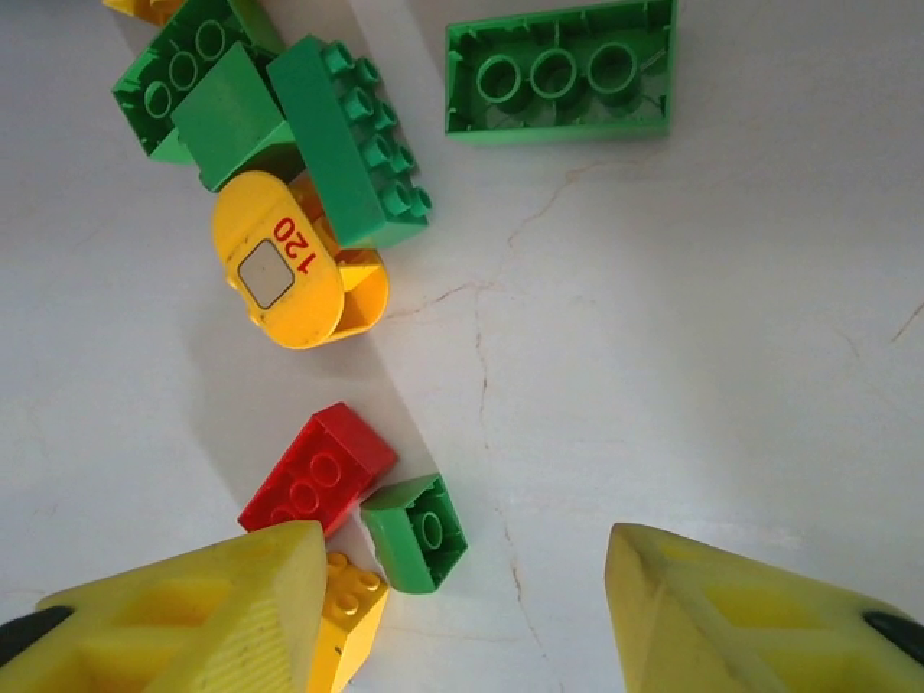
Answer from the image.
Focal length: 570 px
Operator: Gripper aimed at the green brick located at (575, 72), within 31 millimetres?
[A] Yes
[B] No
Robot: B
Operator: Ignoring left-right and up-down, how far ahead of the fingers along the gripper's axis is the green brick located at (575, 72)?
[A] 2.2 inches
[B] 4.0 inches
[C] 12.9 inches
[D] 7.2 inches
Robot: B
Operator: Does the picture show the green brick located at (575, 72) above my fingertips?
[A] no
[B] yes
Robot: B
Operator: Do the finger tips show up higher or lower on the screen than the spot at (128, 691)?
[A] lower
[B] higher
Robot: B
